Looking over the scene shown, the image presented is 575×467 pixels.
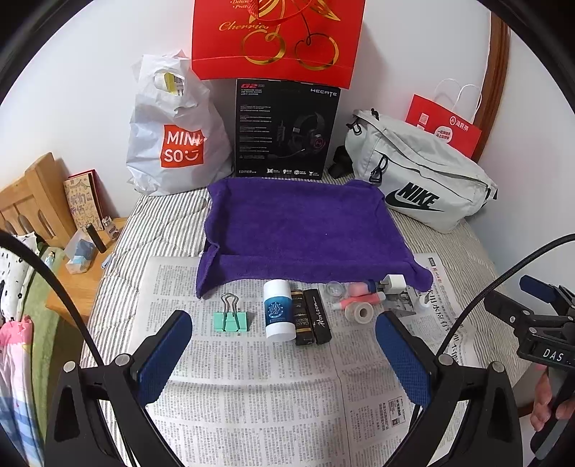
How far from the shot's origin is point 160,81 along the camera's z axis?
23.6 cm

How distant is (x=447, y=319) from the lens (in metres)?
0.29

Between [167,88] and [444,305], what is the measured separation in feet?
1.97

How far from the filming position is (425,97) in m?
0.42

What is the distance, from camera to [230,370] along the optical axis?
0.23 meters

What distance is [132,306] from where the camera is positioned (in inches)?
10.33

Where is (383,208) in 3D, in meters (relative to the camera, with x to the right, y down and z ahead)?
(0.206, -0.085, 0.418)

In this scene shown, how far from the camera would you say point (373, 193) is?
441 millimetres

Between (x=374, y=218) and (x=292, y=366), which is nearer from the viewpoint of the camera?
(x=292, y=366)

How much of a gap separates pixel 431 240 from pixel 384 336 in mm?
448

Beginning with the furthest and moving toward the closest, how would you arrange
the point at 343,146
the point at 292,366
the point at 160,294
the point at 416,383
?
the point at 343,146
the point at 160,294
the point at 292,366
the point at 416,383

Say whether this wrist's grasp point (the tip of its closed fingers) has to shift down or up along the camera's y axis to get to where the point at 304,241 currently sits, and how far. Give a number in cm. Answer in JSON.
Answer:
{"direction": "up", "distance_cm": 4.8}

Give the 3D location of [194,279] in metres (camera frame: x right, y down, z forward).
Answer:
(-0.133, 0.044, 0.308)

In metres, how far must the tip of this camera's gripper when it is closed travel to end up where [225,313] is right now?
0.15

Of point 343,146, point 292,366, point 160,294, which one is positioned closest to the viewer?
point 292,366

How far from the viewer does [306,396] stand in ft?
0.69

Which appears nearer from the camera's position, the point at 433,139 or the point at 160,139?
the point at 160,139

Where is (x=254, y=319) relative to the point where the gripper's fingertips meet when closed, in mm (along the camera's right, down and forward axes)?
(-39, 58, 150)

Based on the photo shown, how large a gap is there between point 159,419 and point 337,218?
0.44m

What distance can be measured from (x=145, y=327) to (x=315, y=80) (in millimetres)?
502

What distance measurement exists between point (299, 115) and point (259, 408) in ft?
1.63

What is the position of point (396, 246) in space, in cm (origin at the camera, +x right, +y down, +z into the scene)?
(20.2, -0.5, 36.1)

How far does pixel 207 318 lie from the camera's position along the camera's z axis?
0.27 m

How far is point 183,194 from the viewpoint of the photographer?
440mm

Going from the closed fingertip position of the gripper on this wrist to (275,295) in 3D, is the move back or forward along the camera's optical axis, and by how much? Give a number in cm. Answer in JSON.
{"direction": "forward", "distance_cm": 14.0}

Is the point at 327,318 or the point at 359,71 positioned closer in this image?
the point at 327,318

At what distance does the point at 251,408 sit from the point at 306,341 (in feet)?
0.35
